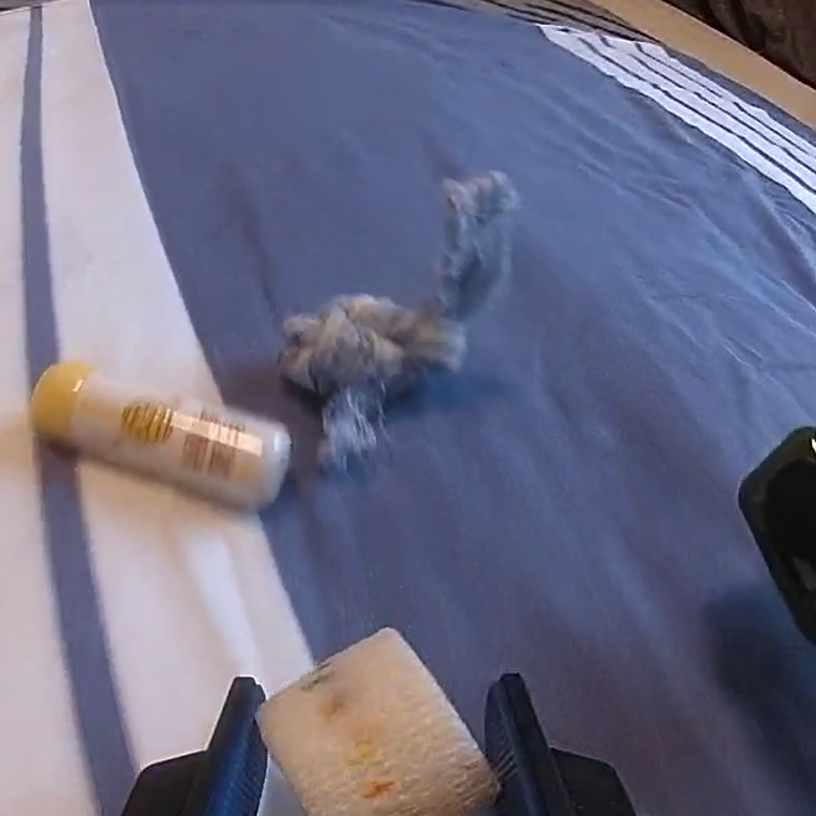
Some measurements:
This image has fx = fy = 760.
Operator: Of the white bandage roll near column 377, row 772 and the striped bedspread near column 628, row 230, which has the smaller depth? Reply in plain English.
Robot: In the depth comparison of the white bandage roll near column 377, row 772 and the striped bedspread near column 628, row 230, the closer one is the white bandage roll.
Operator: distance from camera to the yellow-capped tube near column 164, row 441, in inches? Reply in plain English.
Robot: The yellow-capped tube near column 164, row 441 has a depth from the camera of 6.9 in.
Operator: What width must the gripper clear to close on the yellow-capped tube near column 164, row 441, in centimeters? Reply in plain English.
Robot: To fit around the yellow-capped tube near column 164, row 441, the fingers should spread 2.1 cm.
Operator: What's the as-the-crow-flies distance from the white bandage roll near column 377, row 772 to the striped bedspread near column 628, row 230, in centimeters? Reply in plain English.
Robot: The estimated distance from the striped bedspread near column 628, row 230 to the white bandage roll near column 377, row 772 is 31.6 cm.
